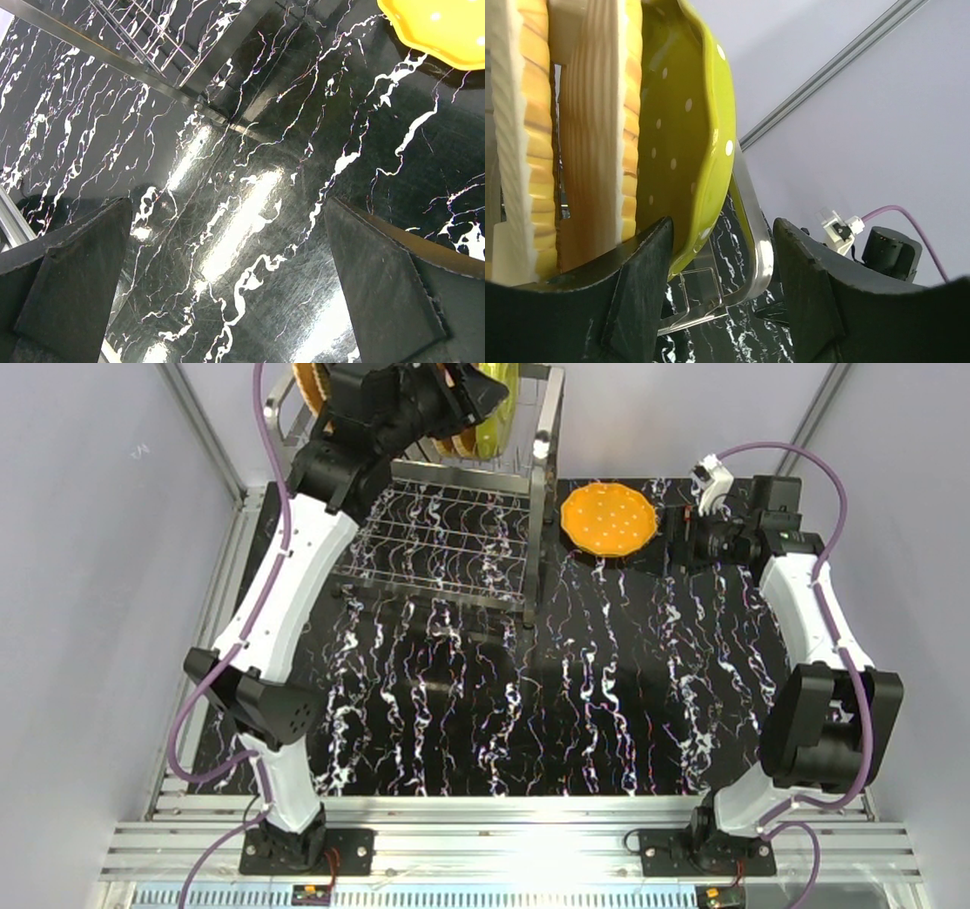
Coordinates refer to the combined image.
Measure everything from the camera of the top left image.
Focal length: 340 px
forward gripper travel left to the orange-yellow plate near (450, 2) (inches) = 8.6
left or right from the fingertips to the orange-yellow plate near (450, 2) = right
